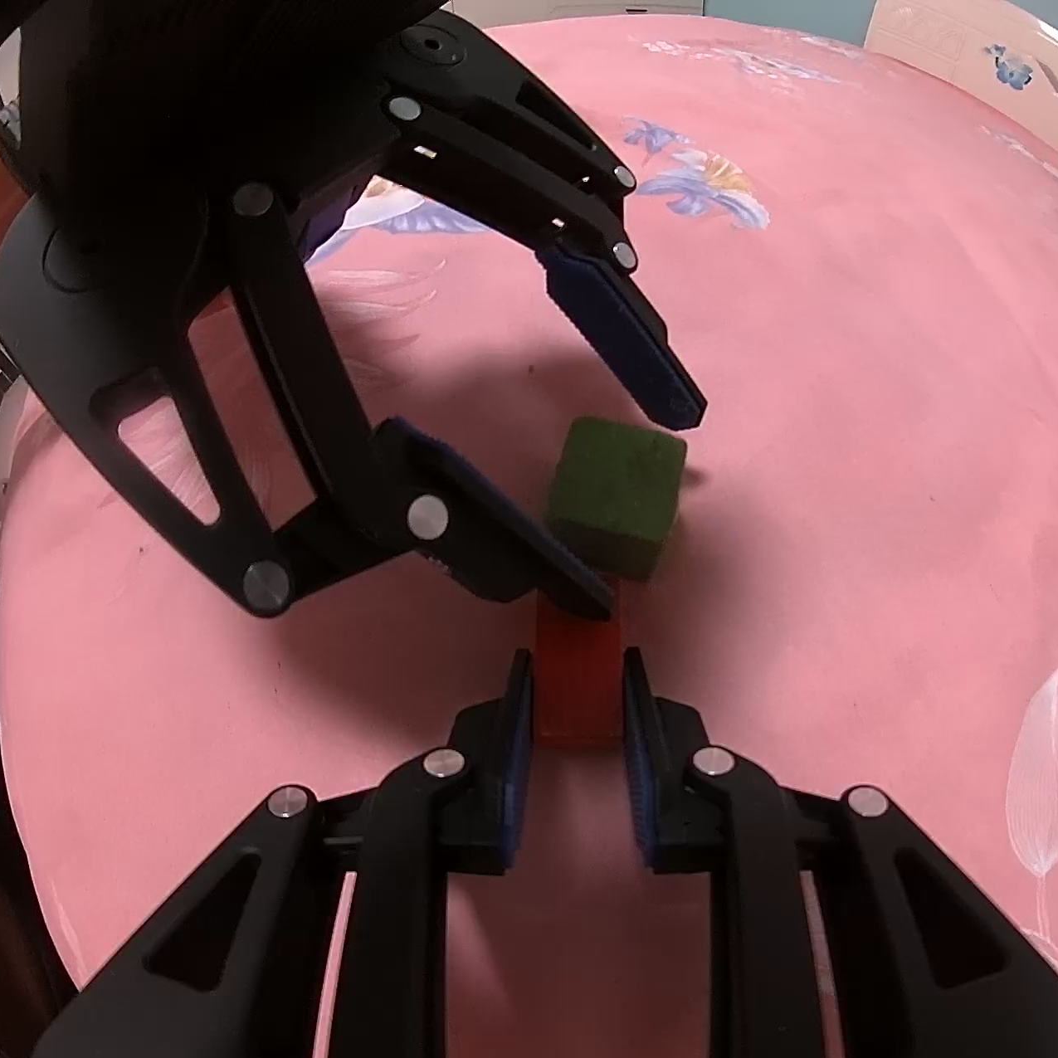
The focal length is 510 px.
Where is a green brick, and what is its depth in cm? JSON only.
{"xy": [611, 507], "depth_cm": 11.0}
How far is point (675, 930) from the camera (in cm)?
8.8
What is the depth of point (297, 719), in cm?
10.5
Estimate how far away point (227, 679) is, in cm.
10.6
